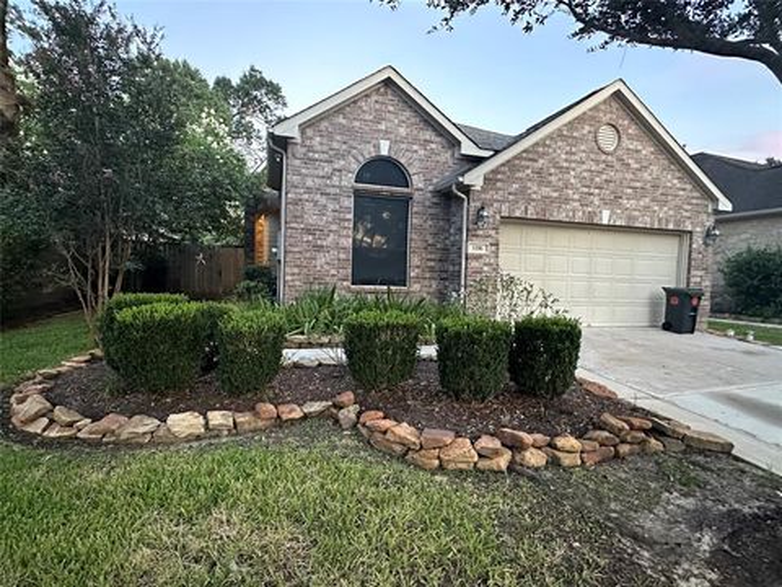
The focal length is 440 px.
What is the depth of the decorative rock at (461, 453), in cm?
316.8
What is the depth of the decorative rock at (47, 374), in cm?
512.9
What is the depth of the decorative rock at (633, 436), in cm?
360.9
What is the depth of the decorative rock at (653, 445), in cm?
362.1
